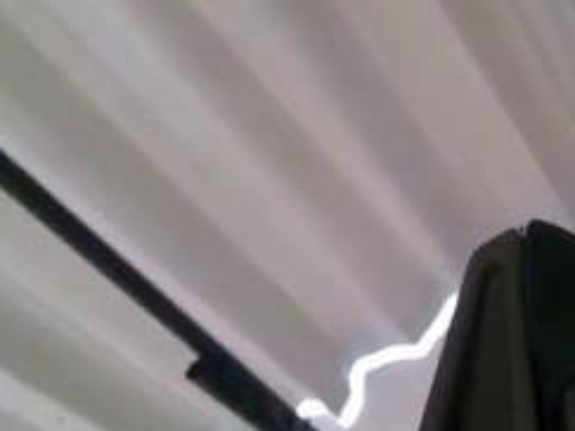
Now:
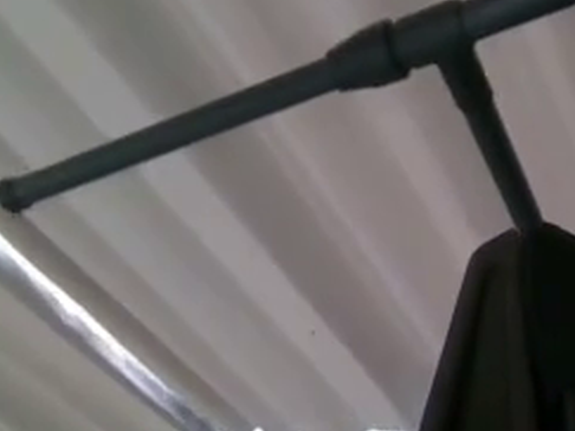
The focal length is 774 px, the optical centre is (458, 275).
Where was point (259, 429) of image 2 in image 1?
out of view
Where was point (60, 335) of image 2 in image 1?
out of view
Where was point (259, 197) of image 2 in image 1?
out of view
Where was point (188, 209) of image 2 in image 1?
out of view
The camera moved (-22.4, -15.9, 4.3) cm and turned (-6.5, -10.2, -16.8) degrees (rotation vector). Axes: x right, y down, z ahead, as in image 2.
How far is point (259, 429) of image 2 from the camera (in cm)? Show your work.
Match in image 1: out of view, so can't triangulate
Depth ≈ 177.4 cm
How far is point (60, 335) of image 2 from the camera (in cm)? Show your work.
Match in image 1: out of view, so can't triangulate
Depth ≈ 153.6 cm
